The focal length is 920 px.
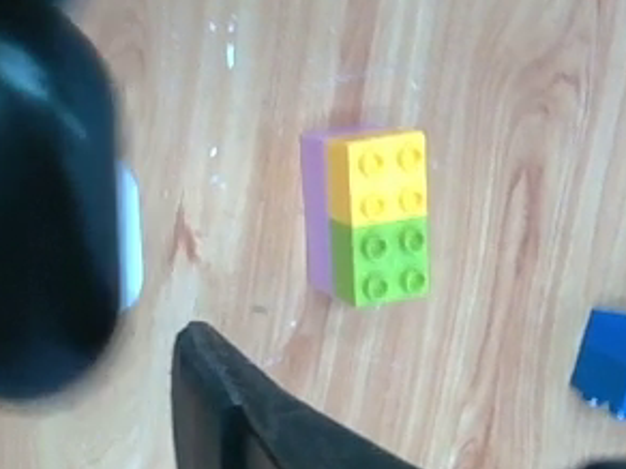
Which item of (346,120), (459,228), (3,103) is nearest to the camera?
(3,103)

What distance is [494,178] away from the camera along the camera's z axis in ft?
1.42

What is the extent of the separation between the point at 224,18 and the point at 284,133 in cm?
5.3

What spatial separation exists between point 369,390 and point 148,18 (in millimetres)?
190

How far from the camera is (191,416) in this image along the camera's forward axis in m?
0.12

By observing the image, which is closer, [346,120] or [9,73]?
[9,73]

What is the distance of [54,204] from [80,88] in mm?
16

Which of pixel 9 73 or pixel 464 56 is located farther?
pixel 464 56

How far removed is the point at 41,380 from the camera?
5.13 inches

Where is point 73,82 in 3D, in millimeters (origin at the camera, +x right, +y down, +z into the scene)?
(-31, -20, 118)

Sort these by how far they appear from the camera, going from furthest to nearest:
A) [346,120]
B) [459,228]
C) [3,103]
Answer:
1. [459,228]
2. [346,120]
3. [3,103]

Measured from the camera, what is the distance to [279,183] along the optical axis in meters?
0.38

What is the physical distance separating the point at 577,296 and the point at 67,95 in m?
0.38

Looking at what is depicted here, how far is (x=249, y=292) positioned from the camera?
1.269 ft

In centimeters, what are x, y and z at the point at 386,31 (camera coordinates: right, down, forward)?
(2.8, -8.3, 39.3)

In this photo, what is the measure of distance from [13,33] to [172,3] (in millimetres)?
242

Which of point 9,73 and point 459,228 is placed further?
point 459,228

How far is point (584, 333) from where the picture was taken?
1.552ft

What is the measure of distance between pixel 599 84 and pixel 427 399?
15.8cm

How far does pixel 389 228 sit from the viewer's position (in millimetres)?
366

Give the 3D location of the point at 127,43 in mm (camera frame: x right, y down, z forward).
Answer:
(-70, -72, 342)

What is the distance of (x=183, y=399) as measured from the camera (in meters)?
0.13

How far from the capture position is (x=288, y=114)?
380 millimetres
